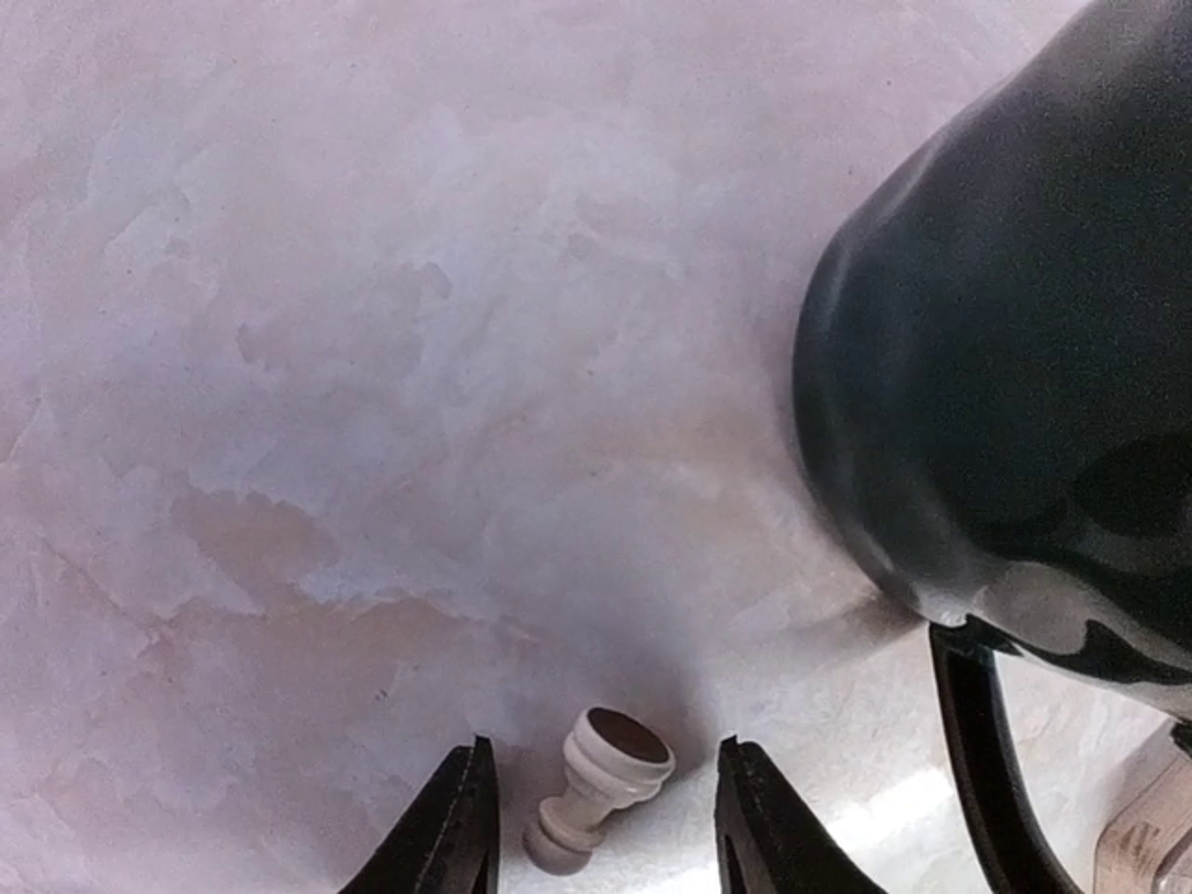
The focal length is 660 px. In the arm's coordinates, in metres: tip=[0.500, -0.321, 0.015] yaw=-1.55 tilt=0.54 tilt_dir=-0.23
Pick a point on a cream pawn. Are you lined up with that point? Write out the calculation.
Cream pawn: at (593, 792)
Going straight down, the gripper lands at: (606, 773)
Gap right in the image ≈ -0.003 m
Gap up in the image ≈ -0.002 m
Image right, in the arm's axes = (cos(yaw), sin(yaw)) = (cos(-1.55), sin(-1.55)) = (0.021, -1.000)
Image up, in the arm's axes = (-sin(yaw), cos(yaw)) = (1.000, 0.021)
Move = gap right * image right + gap up * image up = -0.003 * (0.021, -1.000) + (-0.002) * (1.000, 0.021) = (-0.002, 0.003) m
Goal = tip + move = (0.500, -0.321) + (-0.002, 0.003) = (0.498, -0.318) m
Length of the move = sqrt((-0.002)^2 + 0.003^2) = 0.004 m
Lined up (within 0.02 m)? 0.004 < 0.02, so yes
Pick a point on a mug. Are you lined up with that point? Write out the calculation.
Mug: at (1015, 354)
Going straight down, the gripper lands at: (606, 773)
Gap right in the image ≈ 0.027 m
Gap up in the image ≈ 0.054 m
Image right, in the arm's axes = (cos(yaw), sin(yaw)) = (cos(-1.55), sin(-1.55)) = (0.021, -1.000)
Image up, in the arm's axes = (-sin(yaw), cos(yaw)) = (1.000, 0.021)
Move = gap right * image right + gap up * image up = 0.027 * (0.021, -1.000) + 0.054 * (1.000, 0.021) = (0.055, -0.026) m
Goal = tip + move = (0.500, -0.321) + (0.055, -0.026) = (0.555, -0.347) m
Length of the move = sqrt(0.055^2 + (-0.026)^2) = 0.061 m
Lined up (within 0.02 m)? 0.061 >= 0.02, so no
